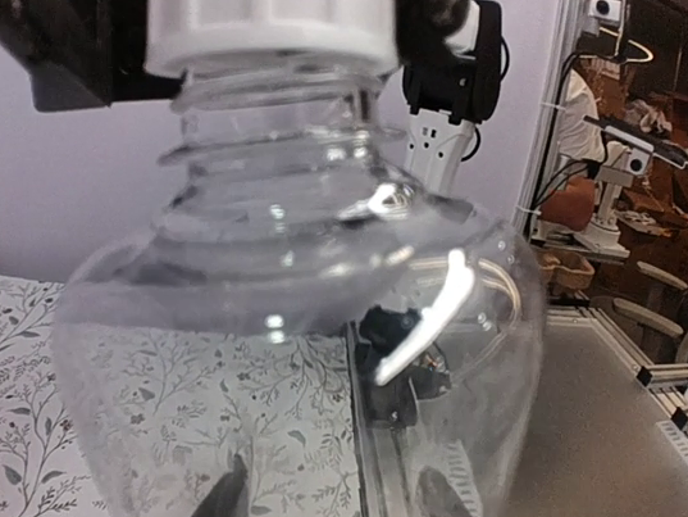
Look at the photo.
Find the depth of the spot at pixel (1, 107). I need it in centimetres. 57.2 centimetres
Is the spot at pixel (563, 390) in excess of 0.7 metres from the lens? nope
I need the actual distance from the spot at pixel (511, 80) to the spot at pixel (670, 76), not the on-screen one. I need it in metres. 4.136 metres
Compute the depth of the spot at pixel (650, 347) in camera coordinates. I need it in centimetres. 110.6 centimetres
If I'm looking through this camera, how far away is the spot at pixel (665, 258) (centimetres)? 308.7 centimetres
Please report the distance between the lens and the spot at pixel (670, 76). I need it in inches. 124.9 inches
